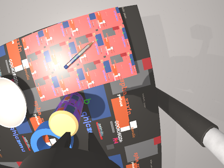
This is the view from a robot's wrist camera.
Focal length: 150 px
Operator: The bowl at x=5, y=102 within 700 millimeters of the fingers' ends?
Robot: yes
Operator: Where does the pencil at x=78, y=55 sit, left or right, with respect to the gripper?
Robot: left
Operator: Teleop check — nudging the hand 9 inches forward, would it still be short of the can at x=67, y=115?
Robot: no
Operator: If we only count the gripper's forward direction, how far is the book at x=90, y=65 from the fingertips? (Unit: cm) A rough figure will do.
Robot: 20 centimeters
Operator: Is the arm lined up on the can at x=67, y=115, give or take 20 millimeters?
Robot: no
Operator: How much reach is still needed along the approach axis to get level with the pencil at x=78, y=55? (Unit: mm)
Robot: 192 millimeters
